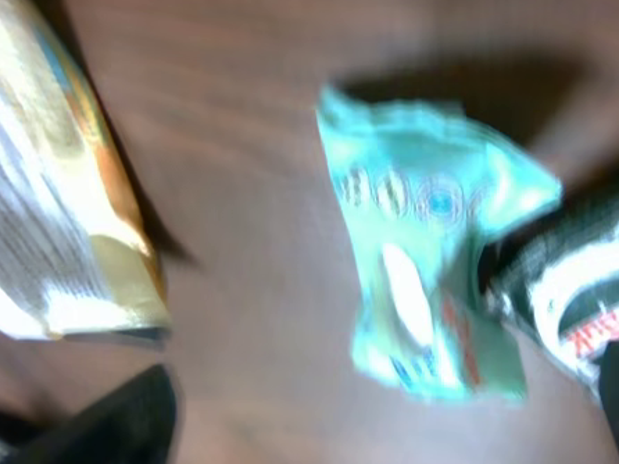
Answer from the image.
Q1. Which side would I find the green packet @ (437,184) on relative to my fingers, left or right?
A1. right

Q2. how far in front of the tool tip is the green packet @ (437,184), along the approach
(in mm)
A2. 47 mm

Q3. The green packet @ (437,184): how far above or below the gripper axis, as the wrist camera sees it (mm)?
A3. up 29 mm

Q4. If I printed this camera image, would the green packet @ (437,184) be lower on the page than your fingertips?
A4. no

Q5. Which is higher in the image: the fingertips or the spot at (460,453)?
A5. the fingertips

